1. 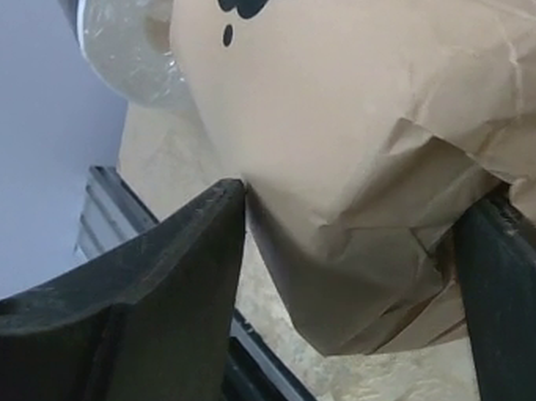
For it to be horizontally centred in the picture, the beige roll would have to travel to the left.
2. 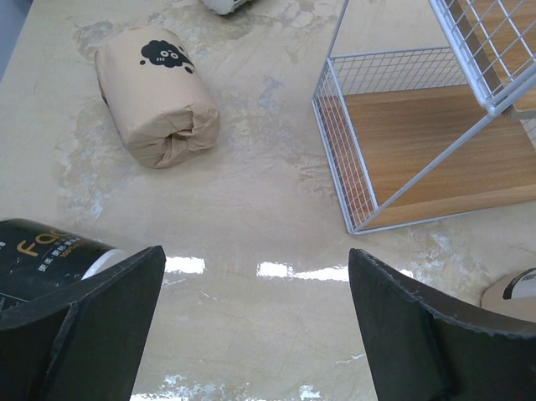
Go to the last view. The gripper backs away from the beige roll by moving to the right.
